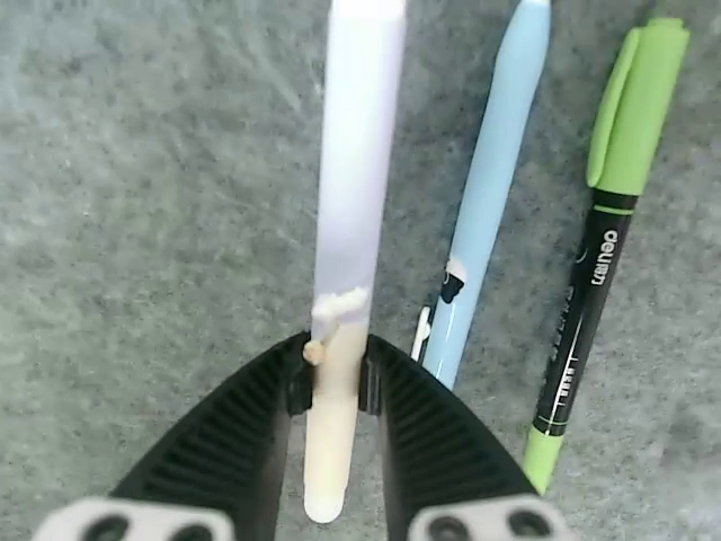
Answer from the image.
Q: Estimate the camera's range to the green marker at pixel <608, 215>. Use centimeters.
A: 13.4
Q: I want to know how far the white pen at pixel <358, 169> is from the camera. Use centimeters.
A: 10.2
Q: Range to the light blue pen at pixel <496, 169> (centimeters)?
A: 13.4
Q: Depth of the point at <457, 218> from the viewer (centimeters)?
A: 14.2
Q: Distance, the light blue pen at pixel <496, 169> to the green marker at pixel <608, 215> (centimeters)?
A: 3.2
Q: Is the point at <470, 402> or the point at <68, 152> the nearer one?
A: point at <68, 152>
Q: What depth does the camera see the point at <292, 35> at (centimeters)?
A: 12.8
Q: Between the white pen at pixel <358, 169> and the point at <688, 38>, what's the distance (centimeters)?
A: 9.8
